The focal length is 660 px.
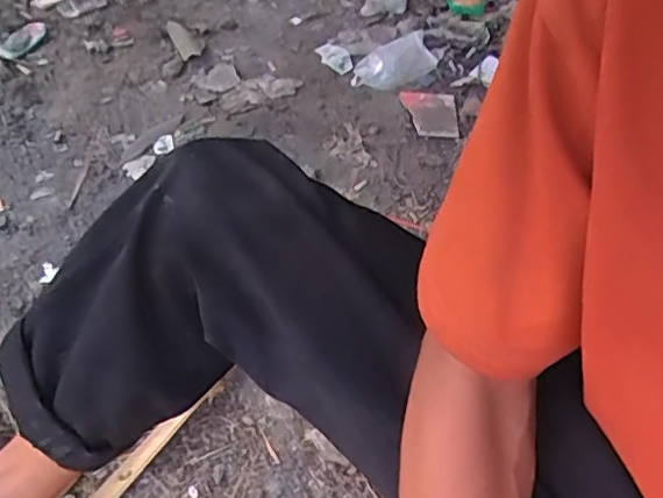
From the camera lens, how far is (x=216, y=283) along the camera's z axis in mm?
425

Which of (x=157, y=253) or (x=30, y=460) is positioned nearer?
(x=157, y=253)

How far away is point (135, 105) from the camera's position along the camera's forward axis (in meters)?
1.26

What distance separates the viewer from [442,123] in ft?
3.90

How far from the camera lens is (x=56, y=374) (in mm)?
524

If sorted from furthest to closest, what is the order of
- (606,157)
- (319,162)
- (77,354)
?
(319,162) > (77,354) > (606,157)

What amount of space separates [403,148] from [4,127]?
764mm

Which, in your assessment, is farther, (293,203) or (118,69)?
(118,69)

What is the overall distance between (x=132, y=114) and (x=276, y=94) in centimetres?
27.4

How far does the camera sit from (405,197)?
1057mm

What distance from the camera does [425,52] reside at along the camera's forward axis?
4.334 feet

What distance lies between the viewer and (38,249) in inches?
39.04

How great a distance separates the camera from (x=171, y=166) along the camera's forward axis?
17.71 inches

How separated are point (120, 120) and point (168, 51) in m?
0.24

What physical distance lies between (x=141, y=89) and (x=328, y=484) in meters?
0.91

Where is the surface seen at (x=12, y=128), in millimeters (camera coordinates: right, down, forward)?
(-609, -230, 1255)

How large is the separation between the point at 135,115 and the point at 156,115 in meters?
0.05

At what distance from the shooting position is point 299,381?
0.44 m

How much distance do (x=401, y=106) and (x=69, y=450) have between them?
0.88 metres

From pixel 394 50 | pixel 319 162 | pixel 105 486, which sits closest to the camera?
pixel 105 486

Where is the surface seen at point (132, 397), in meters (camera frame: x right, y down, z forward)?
(-0.158, 0.117, 0.520)

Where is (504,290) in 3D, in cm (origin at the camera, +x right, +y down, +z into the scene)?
(7.9, 1.9, 30.0)

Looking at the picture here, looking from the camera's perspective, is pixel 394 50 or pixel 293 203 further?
pixel 394 50
